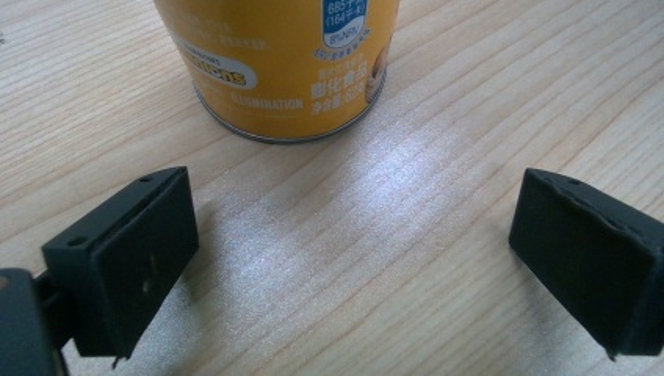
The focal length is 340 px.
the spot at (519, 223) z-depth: 8.9 cm.
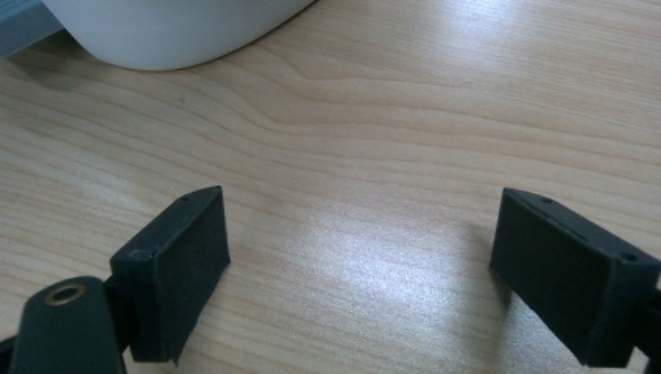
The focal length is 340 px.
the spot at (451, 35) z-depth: 15.0 cm.
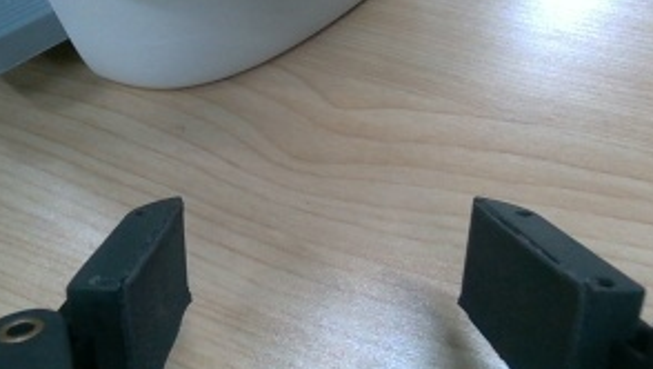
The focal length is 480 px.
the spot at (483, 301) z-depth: 9.1 cm.
